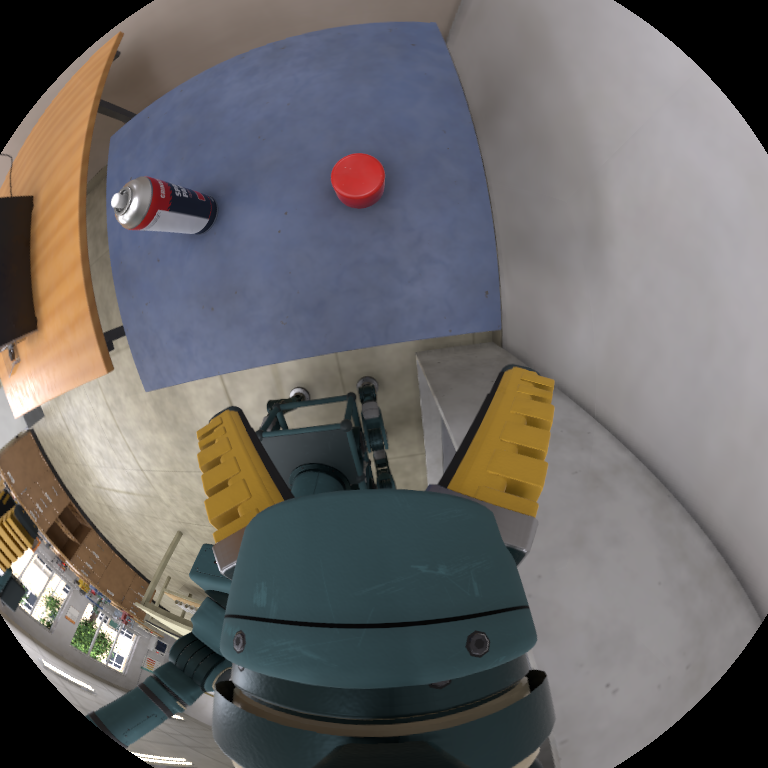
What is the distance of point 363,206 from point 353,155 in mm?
73

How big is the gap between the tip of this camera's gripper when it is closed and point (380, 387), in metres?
1.09

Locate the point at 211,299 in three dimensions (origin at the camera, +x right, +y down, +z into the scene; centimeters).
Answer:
(-26.7, -13.1, 34.4)

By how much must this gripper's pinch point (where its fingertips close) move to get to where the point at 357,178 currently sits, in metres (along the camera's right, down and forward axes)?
(-0.025, -0.251, 0.131)

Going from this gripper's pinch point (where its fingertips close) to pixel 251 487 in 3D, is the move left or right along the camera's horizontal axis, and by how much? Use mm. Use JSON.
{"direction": "left", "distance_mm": 33}

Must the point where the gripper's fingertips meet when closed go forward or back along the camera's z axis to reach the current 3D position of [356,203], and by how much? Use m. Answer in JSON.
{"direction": "forward", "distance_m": 0.163}

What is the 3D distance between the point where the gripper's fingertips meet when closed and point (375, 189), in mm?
275

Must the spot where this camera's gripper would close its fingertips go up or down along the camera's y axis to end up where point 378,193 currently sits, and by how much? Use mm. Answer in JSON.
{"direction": "up", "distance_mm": 244}

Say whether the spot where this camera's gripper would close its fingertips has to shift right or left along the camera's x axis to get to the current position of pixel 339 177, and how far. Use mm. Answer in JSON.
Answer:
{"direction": "left", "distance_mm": 46}

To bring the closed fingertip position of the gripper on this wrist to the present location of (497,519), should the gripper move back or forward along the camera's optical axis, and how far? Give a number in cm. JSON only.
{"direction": "back", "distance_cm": 6.8}

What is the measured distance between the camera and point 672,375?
0.27 meters

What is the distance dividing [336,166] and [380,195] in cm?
7.1

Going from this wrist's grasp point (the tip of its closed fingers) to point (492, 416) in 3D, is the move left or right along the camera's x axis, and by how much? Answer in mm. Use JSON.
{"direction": "right", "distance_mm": 40}

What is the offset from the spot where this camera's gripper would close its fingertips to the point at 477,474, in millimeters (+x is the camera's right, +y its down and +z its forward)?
(29, 9, -55)

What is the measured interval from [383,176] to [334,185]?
0.06 metres

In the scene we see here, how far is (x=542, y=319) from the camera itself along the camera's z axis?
0.70m

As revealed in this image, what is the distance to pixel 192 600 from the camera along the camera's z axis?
2083mm

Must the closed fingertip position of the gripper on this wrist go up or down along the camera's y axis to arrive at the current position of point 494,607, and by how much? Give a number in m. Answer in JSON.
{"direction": "down", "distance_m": 0.020}

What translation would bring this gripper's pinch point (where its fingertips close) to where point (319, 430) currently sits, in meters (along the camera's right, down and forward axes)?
(-0.168, 0.112, 0.587)

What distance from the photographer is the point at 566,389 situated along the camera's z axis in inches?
24.85
